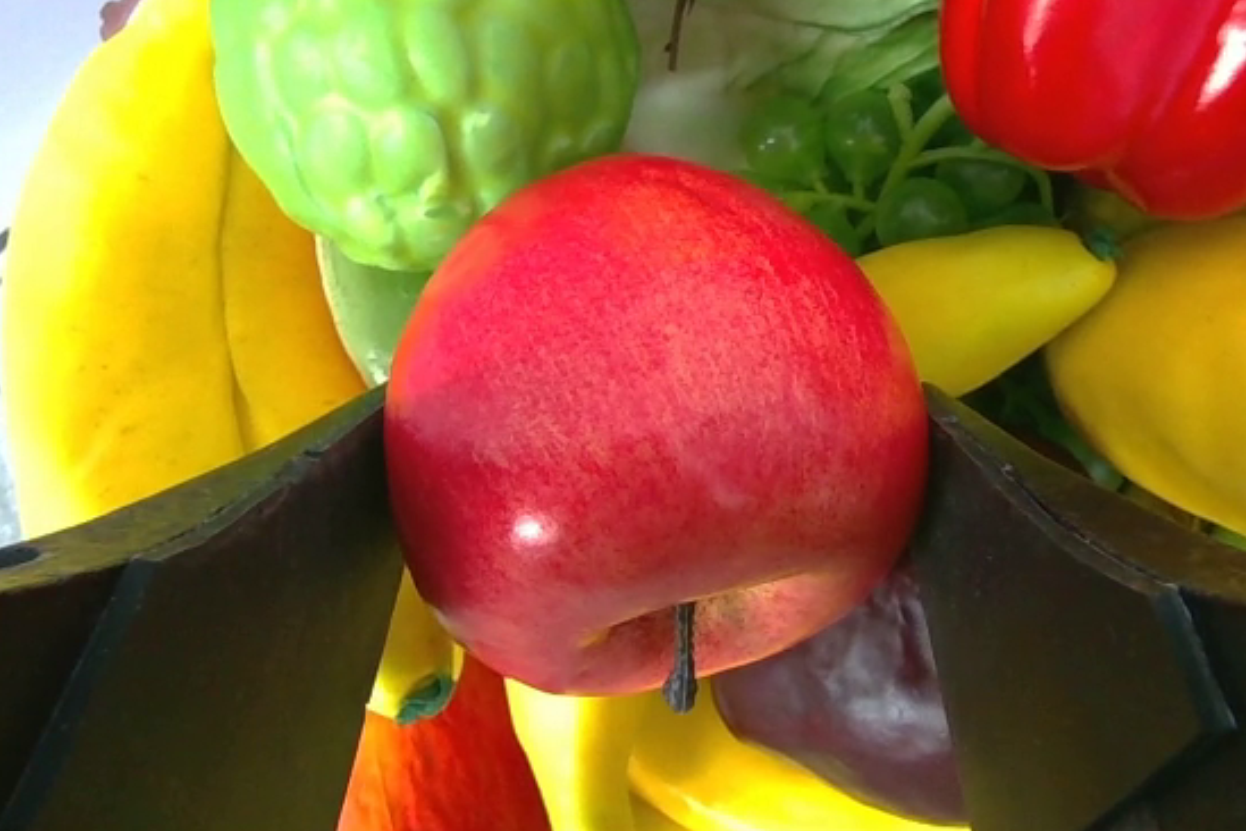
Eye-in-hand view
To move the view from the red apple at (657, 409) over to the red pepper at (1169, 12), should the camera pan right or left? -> Right
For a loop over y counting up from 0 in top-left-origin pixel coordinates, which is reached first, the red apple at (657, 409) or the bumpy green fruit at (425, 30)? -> The bumpy green fruit
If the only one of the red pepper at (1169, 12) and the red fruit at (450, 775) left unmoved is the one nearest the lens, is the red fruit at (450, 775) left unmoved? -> No
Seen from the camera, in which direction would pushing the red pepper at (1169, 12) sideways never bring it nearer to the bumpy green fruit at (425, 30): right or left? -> Right
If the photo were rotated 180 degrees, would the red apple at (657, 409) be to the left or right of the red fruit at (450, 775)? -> Left
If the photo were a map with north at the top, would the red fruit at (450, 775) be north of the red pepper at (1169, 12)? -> No
